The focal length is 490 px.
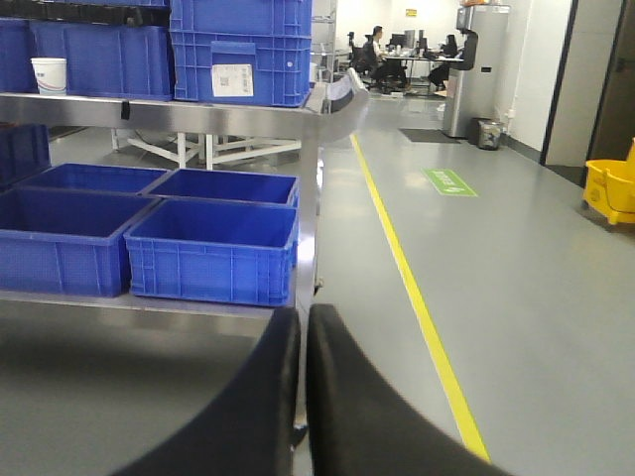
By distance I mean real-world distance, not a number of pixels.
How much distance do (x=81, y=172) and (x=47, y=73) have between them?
2.120ft

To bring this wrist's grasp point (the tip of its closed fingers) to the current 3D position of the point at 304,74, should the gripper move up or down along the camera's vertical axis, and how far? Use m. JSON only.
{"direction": "up", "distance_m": 0.359}

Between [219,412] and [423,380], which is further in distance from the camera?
[423,380]

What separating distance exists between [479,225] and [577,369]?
1391 mm

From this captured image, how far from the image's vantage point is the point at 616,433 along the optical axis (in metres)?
1.41

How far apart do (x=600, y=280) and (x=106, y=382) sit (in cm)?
216.9

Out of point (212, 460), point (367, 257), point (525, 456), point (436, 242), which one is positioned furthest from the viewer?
point (436, 242)

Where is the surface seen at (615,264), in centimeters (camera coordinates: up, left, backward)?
(-24.5, -156.7, -252.7)

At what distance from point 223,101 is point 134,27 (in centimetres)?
25.7

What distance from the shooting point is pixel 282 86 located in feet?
3.73

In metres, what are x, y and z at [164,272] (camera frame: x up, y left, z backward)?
(-0.118, 0.300, -1.032)

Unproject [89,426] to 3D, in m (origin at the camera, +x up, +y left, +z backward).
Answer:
(-0.570, 0.588, -1.339)

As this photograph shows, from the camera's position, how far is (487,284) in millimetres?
2247

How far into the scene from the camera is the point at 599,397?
156.3 cm

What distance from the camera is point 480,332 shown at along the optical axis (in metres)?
1.87

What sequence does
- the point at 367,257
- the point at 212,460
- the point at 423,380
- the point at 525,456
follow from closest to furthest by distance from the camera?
1. the point at 212,460
2. the point at 525,456
3. the point at 423,380
4. the point at 367,257

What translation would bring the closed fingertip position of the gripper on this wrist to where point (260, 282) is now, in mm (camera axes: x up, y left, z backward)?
(-109, 99, -914)

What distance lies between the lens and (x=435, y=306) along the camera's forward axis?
2014 mm

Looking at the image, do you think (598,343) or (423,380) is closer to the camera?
(423,380)

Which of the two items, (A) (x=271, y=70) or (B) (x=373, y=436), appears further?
(A) (x=271, y=70)

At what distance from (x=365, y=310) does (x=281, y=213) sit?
83.2 centimetres

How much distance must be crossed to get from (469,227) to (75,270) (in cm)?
242.8

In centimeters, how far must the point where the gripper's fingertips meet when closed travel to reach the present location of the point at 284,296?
94.2

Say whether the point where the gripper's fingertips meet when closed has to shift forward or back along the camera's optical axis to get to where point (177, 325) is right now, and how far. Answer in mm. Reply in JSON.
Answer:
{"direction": "forward", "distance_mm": 915}

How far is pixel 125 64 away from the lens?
1156 mm

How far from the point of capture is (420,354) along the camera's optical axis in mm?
1695

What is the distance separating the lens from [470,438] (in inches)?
53.87
